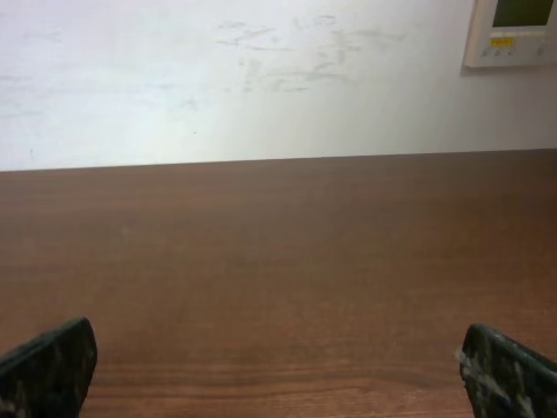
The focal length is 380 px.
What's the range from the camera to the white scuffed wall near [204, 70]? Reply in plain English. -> Around 55.3 cm.
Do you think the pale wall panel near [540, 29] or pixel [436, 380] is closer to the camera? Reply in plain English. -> It looks like pixel [436, 380] is nearer.
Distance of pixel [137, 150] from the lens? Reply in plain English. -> 61.1 cm, roughly.
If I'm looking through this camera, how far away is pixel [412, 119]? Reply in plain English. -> Its depth is about 60.5 cm.
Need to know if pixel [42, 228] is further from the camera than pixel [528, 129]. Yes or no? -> no
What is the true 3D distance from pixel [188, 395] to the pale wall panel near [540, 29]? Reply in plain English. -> About 65.0 cm apart.
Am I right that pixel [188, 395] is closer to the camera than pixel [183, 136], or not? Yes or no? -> yes
